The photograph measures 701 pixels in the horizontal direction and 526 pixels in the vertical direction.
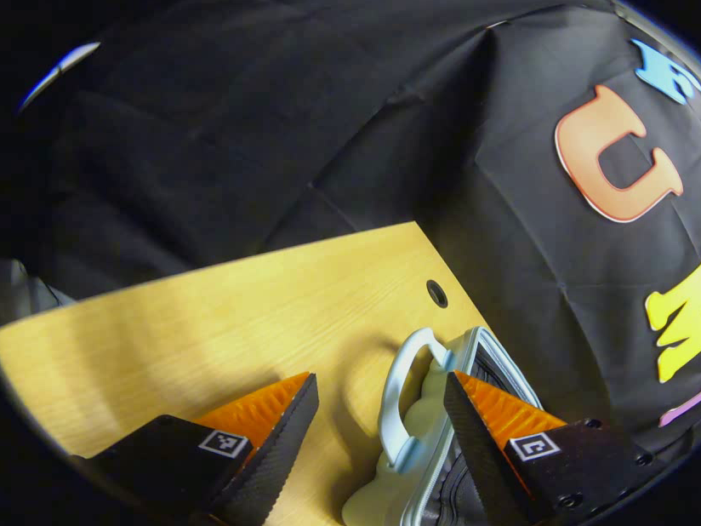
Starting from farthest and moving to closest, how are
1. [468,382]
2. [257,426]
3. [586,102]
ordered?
[586,102] → [468,382] → [257,426]

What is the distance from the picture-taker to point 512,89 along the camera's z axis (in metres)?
0.329

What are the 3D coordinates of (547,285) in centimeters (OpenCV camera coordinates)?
(36.8, 4.9, 40.7)

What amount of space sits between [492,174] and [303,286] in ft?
1.337

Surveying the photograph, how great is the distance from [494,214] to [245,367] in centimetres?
46.7

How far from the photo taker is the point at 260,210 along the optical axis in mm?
556

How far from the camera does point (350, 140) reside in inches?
18.97

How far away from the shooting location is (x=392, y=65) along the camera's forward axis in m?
0.345

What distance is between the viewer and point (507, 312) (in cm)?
46.4

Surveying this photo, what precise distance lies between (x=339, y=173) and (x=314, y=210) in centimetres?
11.3

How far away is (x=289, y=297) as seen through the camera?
18.7 cm

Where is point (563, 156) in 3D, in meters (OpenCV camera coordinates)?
(0.370, -0.223, 0.332)

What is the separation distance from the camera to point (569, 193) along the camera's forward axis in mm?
347

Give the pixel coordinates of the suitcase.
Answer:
(426,455)

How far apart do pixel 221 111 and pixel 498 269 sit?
1.998 feet

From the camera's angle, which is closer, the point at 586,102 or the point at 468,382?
the point at 468,382

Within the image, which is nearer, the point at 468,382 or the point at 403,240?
the point at 468,382

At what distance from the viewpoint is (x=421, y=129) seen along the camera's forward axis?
44.2 centimetres
